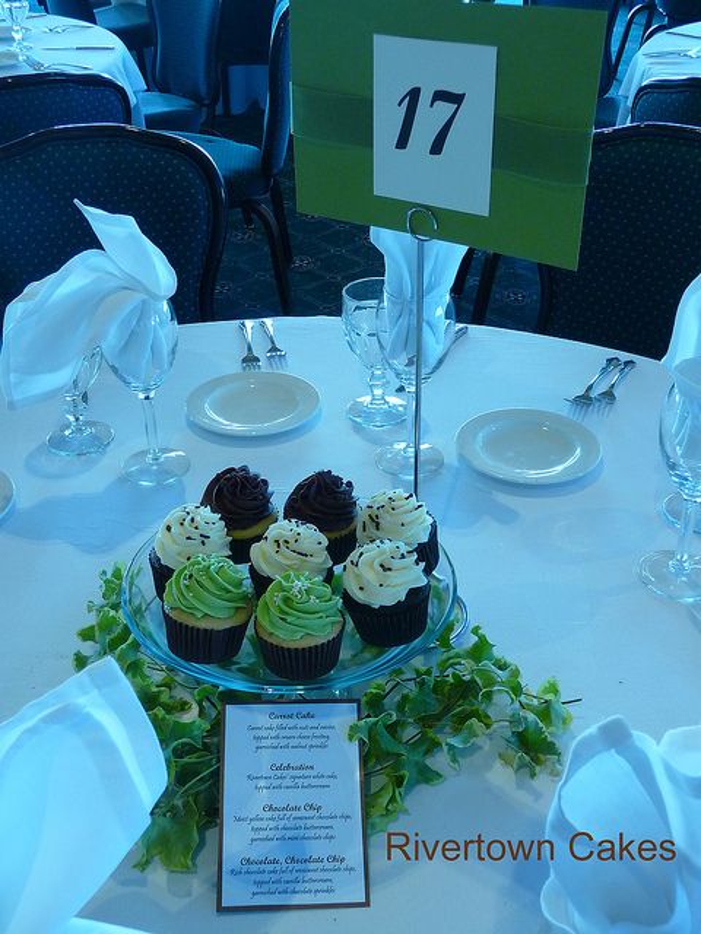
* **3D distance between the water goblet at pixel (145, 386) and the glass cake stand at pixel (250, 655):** 0.4 m
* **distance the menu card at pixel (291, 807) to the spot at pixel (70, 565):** 0.4 m
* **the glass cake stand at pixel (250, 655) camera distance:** 1.2 m
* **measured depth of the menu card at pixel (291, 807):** 1.1 m
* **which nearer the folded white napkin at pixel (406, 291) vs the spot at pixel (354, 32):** the spot at pixel (354, 32)
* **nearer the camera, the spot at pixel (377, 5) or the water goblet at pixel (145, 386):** the spot at pixel (377, 5)
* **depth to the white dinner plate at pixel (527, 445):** 1.5 m
